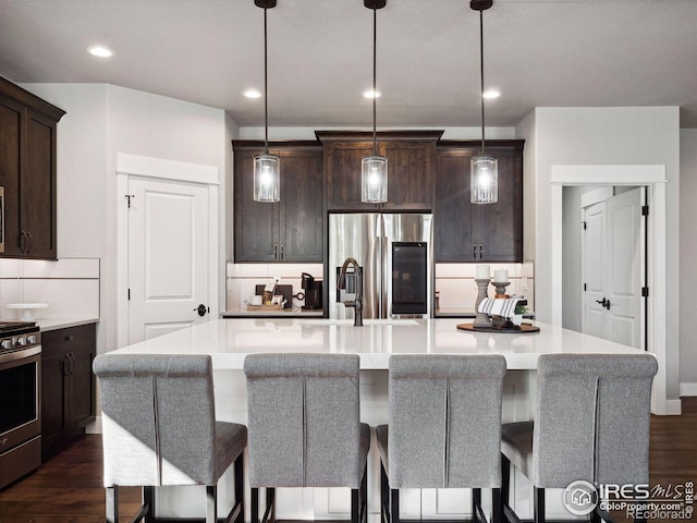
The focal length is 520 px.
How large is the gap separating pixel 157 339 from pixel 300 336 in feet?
2.08

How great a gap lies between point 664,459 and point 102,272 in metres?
4.14

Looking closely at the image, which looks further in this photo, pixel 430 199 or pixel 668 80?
pixel 430 199

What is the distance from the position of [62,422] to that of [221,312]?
1.50 m

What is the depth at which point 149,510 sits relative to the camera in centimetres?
222

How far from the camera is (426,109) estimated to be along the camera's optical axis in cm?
462

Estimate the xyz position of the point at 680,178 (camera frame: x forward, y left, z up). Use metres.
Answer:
(5.19, -3.33, 0.84)

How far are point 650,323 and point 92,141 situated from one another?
492 cm

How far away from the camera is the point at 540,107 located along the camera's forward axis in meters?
4.53

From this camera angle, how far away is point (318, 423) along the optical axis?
65.3 inches

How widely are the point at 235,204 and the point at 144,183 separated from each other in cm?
101

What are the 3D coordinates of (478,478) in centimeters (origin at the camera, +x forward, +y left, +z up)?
(166, -42, -70)

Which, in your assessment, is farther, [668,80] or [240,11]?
[668,80]

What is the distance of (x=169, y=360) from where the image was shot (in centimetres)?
163

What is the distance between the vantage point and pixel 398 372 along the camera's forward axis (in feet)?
5.33

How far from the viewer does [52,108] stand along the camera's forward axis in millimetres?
3826

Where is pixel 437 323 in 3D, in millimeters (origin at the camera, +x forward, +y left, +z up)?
(3084, -529, -367)

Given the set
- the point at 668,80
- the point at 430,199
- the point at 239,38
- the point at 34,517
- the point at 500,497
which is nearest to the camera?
the point at 500,497

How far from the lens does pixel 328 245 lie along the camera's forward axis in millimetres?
4668

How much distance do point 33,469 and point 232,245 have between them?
240cm

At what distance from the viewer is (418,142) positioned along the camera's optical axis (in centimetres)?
478

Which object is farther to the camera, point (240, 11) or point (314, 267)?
point (314, 267)

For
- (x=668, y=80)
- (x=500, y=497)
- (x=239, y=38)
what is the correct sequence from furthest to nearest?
(x=668, y=80)
(x=239, y=38)
(x=500, y=497)
